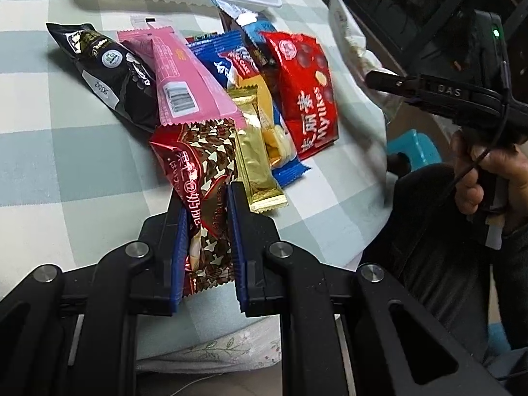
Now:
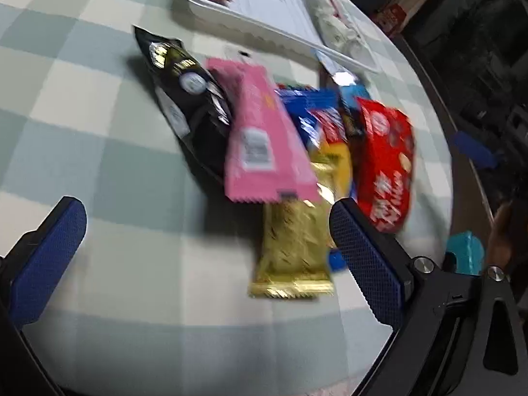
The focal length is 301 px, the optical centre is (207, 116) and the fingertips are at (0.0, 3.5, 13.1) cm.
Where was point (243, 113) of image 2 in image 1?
[161, 72]
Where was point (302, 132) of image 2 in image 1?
[217, 74]
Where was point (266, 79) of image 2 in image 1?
[175, 37]
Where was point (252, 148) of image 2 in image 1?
[177, 99]
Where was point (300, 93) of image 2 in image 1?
[208, 41]
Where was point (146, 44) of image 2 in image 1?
[62, 36]
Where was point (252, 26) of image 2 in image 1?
out of view
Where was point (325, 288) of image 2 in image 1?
[280, 202]
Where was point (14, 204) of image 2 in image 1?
out of view
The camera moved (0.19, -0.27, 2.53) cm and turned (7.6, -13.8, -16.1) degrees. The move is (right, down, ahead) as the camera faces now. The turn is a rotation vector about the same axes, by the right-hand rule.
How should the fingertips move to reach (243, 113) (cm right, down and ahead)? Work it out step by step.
In image 1: (161, 72)
Lens distortion: small
Corrected for the turn = (161, 72) rotated by (-7.6, 13.8, 16.1) degrees = (241, 111)
Shift in x = 241 - 243 = -2 px, too small to triangulate
Estimated depth ~ 17.4 cm
Right of the camera = (x - centre x) * depth / focal length = (243 - 207) * 17.4 / 301 = 2.1 cm
Down from the camera = (y - centre y) * depth / focal length = (113 - 116) * 17.4 / 301 = -0.2 cm
Offset = (right, down, depth) - fingertips = (2.1, -0.2, 17.4) - (0.0, 3.5, 13.1) = (2.1, -3.7, 4.3) cm
If I closed now, would that point be between the fingertips? no
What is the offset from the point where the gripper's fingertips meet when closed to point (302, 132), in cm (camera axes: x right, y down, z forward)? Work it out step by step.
In image 1: (217, 74)
Lens distortion: small
Corrected for the turn = (217, 74) rotated by (-7.6, 13.8, 16.1) degrees = (296, 128)
Shift in x = 296 - 302 = -6 px, too small to triangulate
Estimated depth ~ 20.3 cm
Right of the camera ~ 6.6 cm
Down from the camera ~ 1.1 cm
Offset = (right, down, depth) - fingertips = (6.6, 1.1, 20.3) - (0.0, 3.5, 13.1) = (6.6, -2.4, 7.2) cm
If I closed now, would that point be between the fingertips? no
